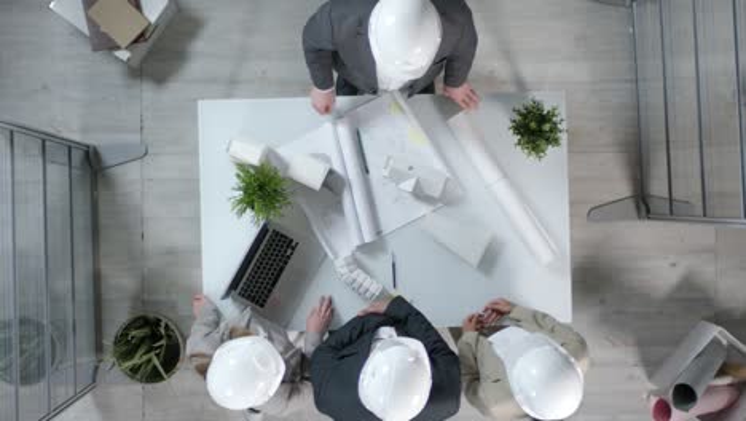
From this photo, how wide is the rolled blueprint at pixel (502, 188)?
0.3 feet
What's the biggest dimension of the rolled blueprint at pixel (502, 188)?
2.3 feet
Can I get the width of the laptop?
1.2 feet
